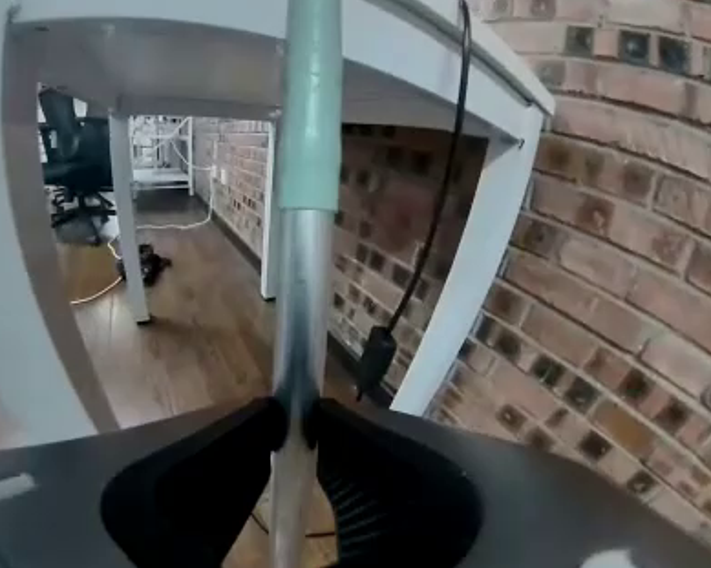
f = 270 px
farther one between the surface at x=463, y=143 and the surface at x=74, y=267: the surface at x=74, y=267
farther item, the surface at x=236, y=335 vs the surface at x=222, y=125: the surface at x=222, y=125
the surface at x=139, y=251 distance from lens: 1.04 m
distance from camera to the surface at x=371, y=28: 0.13 m
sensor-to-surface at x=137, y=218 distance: 1.62 m
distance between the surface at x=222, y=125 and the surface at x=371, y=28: 1.78 m
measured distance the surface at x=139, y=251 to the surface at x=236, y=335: 0.71 m
